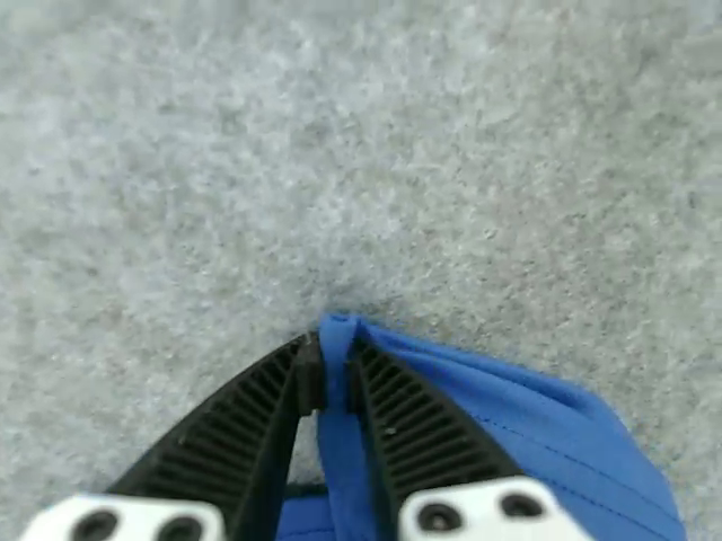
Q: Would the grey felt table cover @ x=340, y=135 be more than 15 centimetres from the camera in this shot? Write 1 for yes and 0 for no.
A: 0
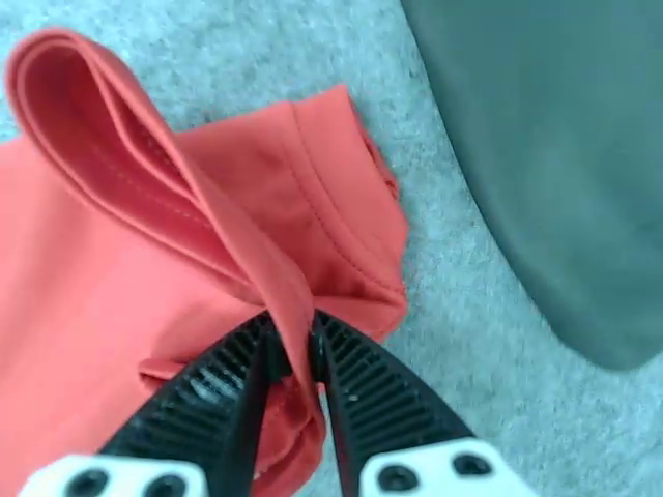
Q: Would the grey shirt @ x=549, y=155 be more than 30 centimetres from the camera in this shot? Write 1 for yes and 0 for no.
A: 0
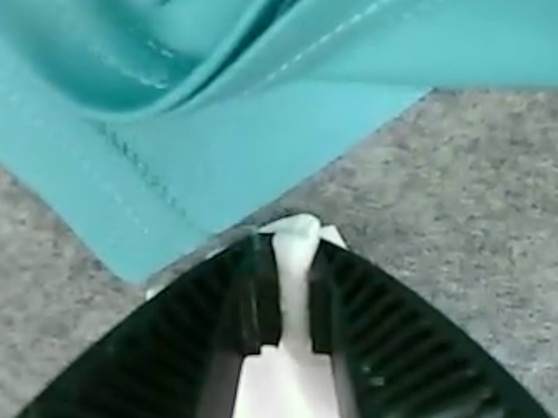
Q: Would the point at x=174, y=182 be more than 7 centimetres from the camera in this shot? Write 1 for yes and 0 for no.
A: 1
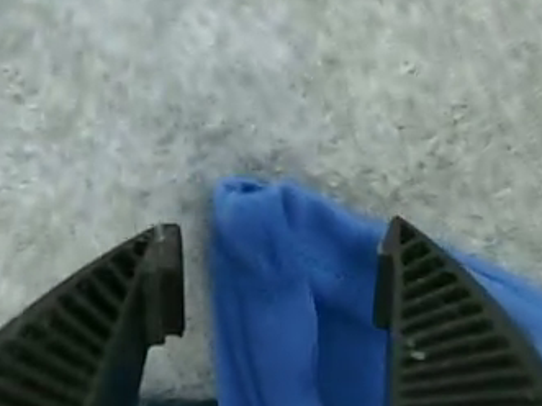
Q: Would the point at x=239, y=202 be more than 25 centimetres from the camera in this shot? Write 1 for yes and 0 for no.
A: 0
